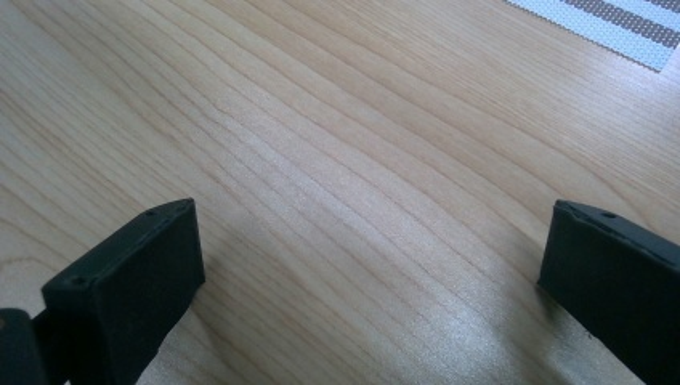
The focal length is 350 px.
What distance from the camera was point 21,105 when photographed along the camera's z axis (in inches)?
4.89

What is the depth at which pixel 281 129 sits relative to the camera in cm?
11.9

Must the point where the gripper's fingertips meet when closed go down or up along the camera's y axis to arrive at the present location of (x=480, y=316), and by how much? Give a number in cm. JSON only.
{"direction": "down", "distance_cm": 2.7}

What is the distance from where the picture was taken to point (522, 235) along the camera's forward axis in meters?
0.103

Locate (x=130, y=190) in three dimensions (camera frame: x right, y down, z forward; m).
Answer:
(-0.066, -0.001, 0.109)

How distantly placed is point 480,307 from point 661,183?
0.074 meters

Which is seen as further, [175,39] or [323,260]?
[175,39]

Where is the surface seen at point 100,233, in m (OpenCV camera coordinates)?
(-0.071, 0.012, 0.103)

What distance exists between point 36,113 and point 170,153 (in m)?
0.054

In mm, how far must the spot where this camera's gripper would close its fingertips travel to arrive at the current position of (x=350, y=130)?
29

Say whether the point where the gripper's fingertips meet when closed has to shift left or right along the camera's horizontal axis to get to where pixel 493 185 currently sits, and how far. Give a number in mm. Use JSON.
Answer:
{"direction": "right", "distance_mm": 40}

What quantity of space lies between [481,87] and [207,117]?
9.9 cm

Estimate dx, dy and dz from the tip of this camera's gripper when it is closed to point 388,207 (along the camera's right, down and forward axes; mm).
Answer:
(6, -2, -5)

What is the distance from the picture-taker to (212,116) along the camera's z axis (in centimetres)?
12.2

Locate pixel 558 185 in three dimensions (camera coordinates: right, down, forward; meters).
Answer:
(0.070, -0.002, 0.110)

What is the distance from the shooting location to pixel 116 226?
0.104 meters

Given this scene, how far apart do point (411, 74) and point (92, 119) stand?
0.115 meters

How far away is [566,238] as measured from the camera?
0.076 meters

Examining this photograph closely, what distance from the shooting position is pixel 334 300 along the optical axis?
0.313ft

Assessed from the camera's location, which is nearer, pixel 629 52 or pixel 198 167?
pixel 198 167

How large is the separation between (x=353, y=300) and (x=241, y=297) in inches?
1.22

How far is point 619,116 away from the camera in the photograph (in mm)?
121

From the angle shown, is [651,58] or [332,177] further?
[651,58]

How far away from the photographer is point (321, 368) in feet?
0.291

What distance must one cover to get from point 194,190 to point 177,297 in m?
0.043
